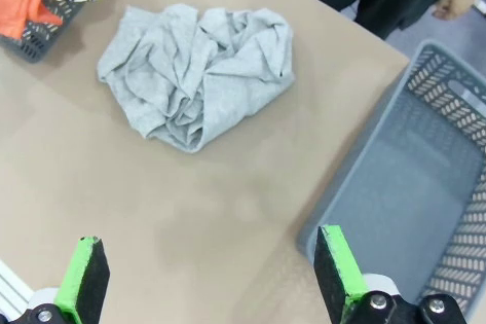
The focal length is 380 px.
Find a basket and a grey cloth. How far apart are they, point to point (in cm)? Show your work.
Basket: at (423, 196), depth ≈ 47.9 cm
Grey cloth: at (186, 76), depth ≈ 46.7 cm
Gap in the image plane ≈ 36.7 cm
Depth gap = 47.9 - 46.7 = 1.2 cm
Total distance = sqrt(gap in the image plane^2 + depth gap^2) = sqrt(36.7^2 + 1.2^2) = 36.7 cm
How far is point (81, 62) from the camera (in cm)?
51.9
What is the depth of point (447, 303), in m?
0.087
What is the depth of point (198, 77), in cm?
46.1
